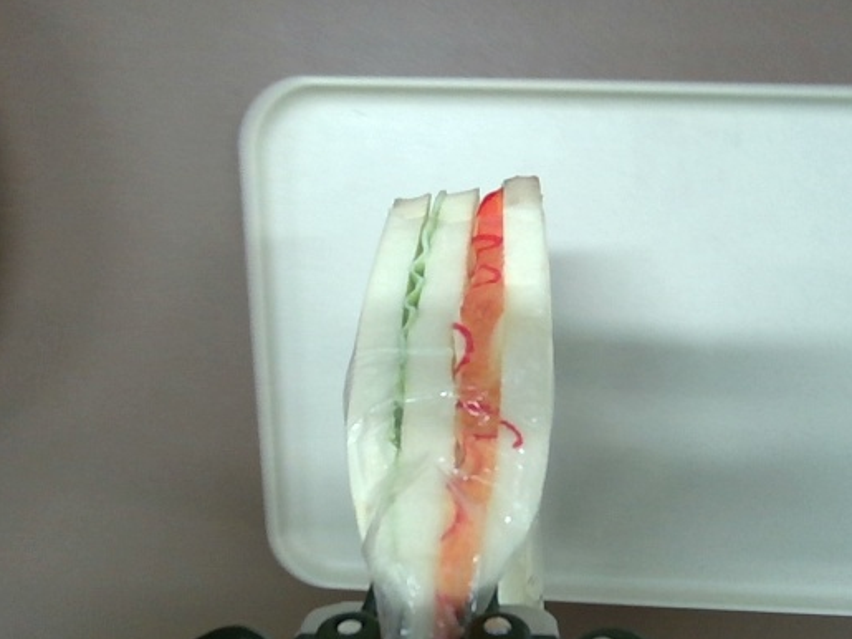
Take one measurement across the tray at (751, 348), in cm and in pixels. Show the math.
Physical size ~ 27.2 cm
Edges: (620, 603), (630, 83)
Size in pixels = sqrt((630 - 620)**2 + (603 - 83)**2) = 520 px
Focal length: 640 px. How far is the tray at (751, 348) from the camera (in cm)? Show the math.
Depth = focal length * physical size / size in pixels = 640 * 27.2 / 520 = 33.5 cm
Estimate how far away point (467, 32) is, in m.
0.294
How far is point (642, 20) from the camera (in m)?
0.288
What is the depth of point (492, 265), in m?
0.178
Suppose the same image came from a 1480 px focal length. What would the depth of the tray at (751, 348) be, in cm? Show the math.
Depth = focal length * physical size / size in pixels = 1480 * 27.2 / 520 = 77.4 cm
